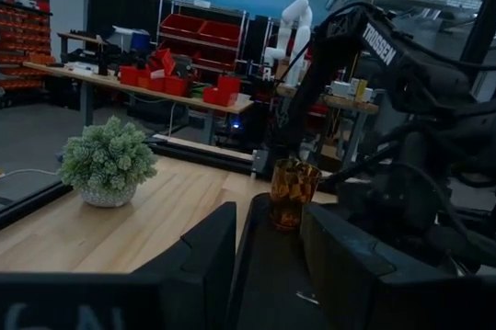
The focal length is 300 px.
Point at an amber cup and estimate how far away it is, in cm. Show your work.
Position in the image: (296, 175)
Opposite edges: (276, 226), (301, 162)
Apparent span = √((301 − 276)² + (226 − 162)²) = 69 px
True span ≈ 12.7 cm
Distance from the camera = focal length × true span / apparent span = 300 × 12.7 / 69 = 55.2 cm
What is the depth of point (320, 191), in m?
0.764
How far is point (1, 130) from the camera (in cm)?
319.3
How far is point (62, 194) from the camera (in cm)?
51.8
